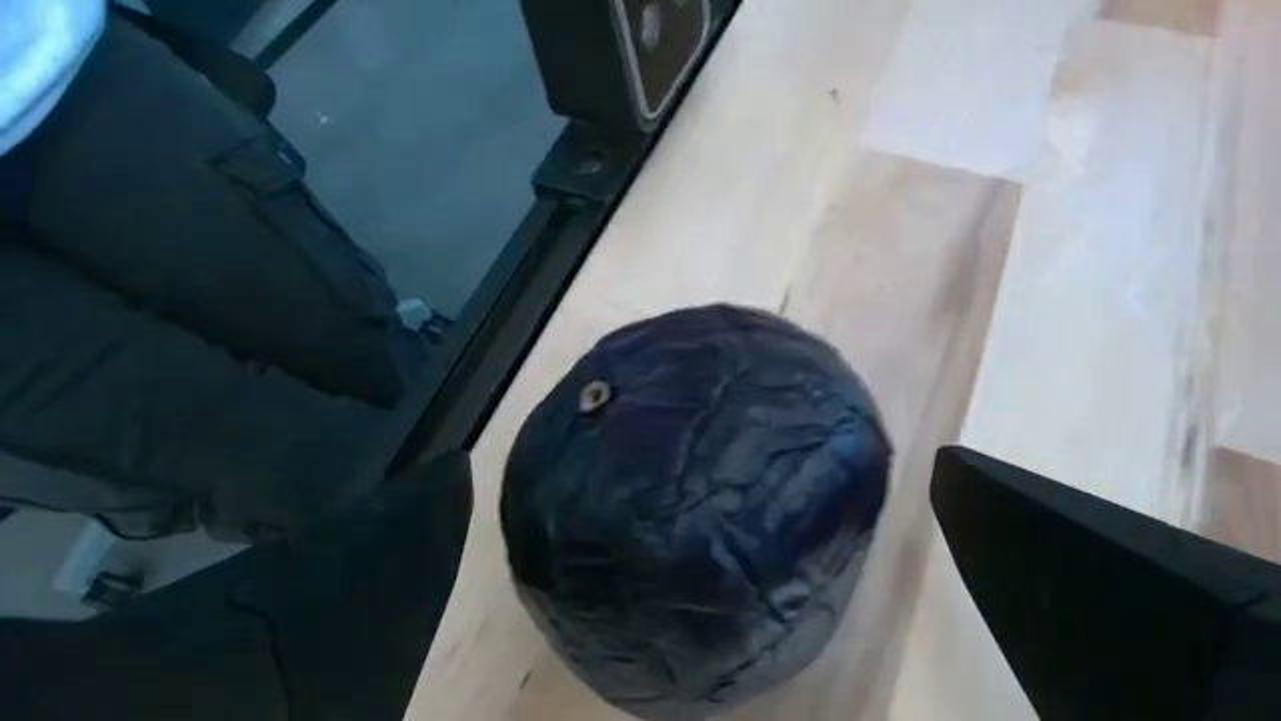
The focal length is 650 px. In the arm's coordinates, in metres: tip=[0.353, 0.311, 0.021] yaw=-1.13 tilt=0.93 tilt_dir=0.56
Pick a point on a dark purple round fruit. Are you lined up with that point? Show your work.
Dark purple round fruit: pixel (695, 481)
Going straight down, the gripper lands at: (715, 472)
Gap right in the image ≈ -0.001 m
Gap up in the image ≈ -0.012 m
Image right, in the arm's axes = (cos(yaw), sin(yaw)) = (cos(-1.13), sin(-1.13)) = (0.427, -0.904)
Image up, in the arm's axes = (-sin(yaw), cos(yaw)) = (0.904, 0.427)
Move = gap right × image right + gap up × image up = -0.001 × (0.427, -0.904) + (-0.012) × (0.904, 0.427) = (-0.011, -0.004) m
New position = tip + move = (0.353, 0.311) + (-0.011, -0.004) = (0.342, 0.307) m
Length of the move = √((-0.011)² + (-0.004)²) = 0.012 m
Lined up (within 0.02 m)? 0.012 < 0.02, so yes
